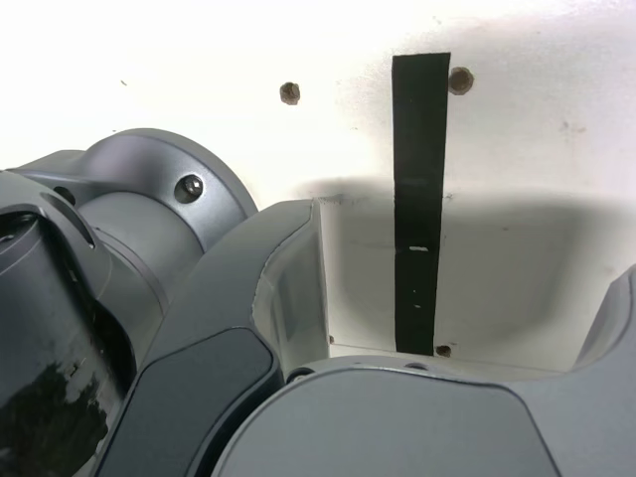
Tell me how wide the black strip at pixel [419, 198] is. Measure in cm.

1.9

the depth at the black strip at pixel [419, 198], in cm?

16.4

